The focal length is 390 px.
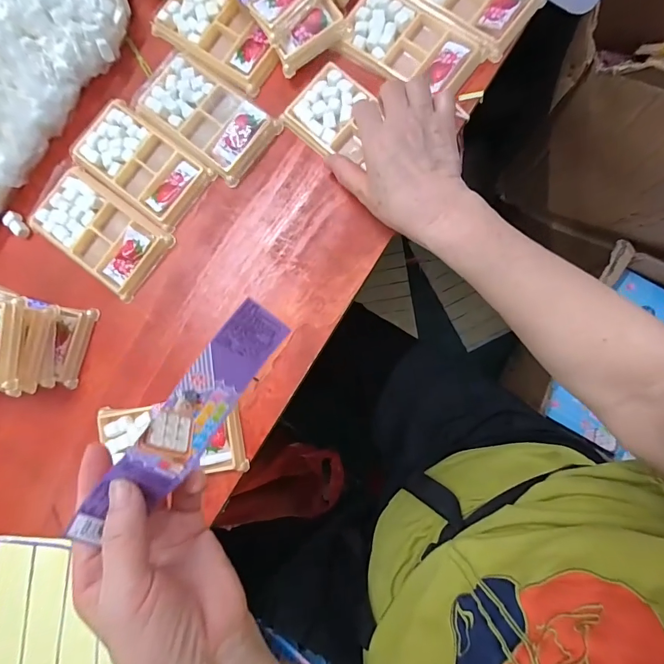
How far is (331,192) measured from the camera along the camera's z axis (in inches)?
14.89

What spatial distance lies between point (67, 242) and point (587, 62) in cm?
57.9

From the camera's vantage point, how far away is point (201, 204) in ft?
1.29

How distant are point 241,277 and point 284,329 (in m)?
0.15

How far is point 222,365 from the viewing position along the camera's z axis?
0.24 metres

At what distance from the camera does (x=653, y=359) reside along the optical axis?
0.851 ft

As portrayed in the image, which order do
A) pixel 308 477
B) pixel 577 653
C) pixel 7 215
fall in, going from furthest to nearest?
pixel 308 477 → pixel 7 215 → pixel 577 653

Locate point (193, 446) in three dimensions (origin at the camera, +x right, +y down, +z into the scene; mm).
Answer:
(-83, 69, 239)

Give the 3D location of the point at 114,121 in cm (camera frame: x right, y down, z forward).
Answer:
(-22.0, -21.5, 40.2)

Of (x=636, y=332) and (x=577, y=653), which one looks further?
(x=636, y=332)

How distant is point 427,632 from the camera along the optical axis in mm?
275

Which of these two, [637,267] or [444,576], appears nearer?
[444,576]

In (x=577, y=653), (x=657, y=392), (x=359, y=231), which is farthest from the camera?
(x=359, y=231)

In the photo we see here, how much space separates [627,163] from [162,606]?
2.164 ft

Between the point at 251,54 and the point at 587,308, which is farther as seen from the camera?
the point at 251,54

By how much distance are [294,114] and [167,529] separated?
1.212 feet

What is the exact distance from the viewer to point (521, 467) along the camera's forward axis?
14.68 inches

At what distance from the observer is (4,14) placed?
0.36m

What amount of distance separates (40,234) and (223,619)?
391mm

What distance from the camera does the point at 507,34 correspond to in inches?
14.02

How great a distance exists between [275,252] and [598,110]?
0.42m

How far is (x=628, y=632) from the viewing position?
0.18 meters

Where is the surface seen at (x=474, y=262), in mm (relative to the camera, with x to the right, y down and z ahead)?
(112, -54, 294)
